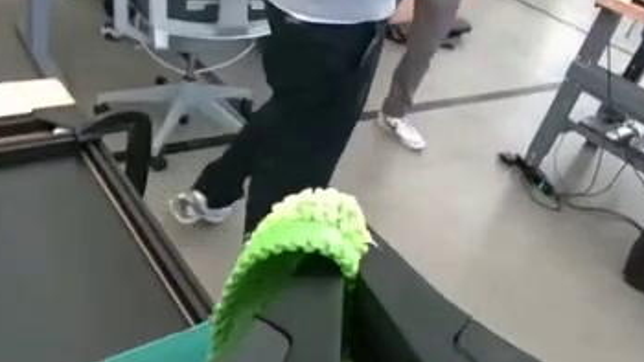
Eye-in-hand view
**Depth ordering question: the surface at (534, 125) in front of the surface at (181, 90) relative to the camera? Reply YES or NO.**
NO

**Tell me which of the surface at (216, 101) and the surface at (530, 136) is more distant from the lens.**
the surface at (530, 136)

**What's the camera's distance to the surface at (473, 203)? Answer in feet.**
around 8.0 feet

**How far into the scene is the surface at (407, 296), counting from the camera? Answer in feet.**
around 0.3 feet

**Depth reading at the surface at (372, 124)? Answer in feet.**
around 9.2 feet

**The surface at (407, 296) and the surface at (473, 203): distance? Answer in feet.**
around 8.0 feet

